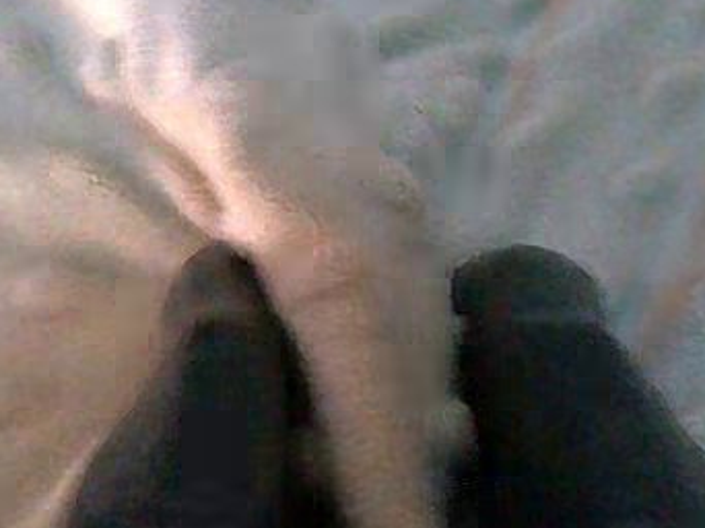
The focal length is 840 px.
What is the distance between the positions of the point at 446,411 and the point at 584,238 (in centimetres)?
3.7

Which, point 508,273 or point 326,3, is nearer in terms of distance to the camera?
point 508,273

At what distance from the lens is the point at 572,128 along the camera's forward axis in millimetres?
107

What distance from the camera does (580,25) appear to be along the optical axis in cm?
11.5

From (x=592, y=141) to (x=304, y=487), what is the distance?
0.06m

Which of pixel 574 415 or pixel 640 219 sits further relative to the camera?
pixel 640 219

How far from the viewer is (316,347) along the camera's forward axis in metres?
0.07

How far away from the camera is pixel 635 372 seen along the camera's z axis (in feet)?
0.23

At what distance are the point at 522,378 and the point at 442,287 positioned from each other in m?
0.02

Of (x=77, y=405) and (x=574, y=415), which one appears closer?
(x=574, y=415)

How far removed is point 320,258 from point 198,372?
0.052 ft

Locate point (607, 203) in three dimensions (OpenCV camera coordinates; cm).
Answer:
(3.0, -0.7, 10.0)

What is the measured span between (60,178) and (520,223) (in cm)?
5.6

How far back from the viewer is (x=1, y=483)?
8.9 centimetres

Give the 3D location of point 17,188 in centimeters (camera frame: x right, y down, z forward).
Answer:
(-4.2, -0.9, 10.2)

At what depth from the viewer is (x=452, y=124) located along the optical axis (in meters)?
0.11

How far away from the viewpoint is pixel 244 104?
88mm

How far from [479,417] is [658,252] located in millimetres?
40

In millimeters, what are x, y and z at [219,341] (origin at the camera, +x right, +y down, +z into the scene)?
(-11, 6, 67)

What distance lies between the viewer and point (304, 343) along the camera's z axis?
0.234 ft

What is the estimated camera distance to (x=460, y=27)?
0.12 metres
